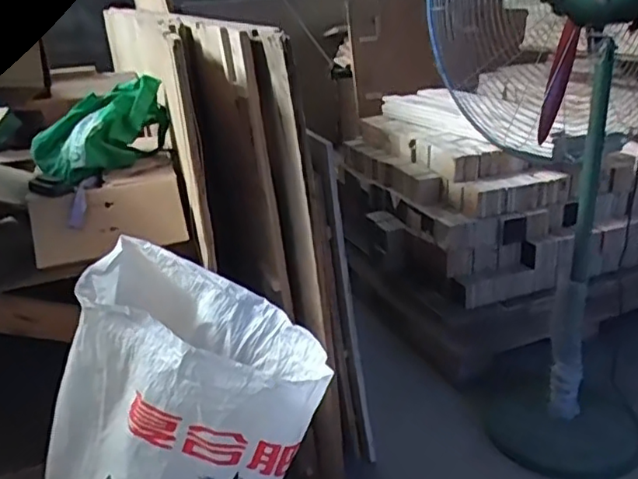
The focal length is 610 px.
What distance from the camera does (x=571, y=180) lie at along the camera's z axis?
6.160ft

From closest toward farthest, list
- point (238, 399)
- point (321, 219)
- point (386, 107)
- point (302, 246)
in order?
point (238, 399) → point (302, 246) → point (321, 219) → point (386, 107)

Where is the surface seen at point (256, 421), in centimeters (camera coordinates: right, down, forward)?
(-9.0, 26.2, 87.9)

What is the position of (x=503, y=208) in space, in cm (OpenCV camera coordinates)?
(56.2, -9.3, 185.5)

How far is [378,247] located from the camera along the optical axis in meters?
2.06

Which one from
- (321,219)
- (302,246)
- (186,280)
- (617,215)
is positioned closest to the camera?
(186,280)

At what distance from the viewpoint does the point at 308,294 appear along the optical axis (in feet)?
3.83

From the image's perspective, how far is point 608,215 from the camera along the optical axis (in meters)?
2.02

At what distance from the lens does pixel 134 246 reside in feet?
3.39

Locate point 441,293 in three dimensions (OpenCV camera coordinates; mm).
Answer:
(379, 167, 1883)

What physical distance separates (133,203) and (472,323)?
3.695 ft

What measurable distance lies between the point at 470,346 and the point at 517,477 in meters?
0.41

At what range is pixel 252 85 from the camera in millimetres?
1030

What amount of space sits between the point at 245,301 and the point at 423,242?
40.11 inches

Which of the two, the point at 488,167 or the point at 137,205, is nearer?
the point at 137,205

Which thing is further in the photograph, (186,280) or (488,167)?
(488,167)

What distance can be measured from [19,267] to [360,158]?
123.3 cm

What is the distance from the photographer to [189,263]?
1019mm

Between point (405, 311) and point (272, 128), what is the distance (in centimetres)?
105.3

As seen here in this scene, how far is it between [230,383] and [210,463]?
15.6 cm

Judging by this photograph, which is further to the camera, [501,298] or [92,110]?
[501,298]

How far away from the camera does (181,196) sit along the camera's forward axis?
1.24 metres

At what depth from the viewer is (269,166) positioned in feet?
3.57
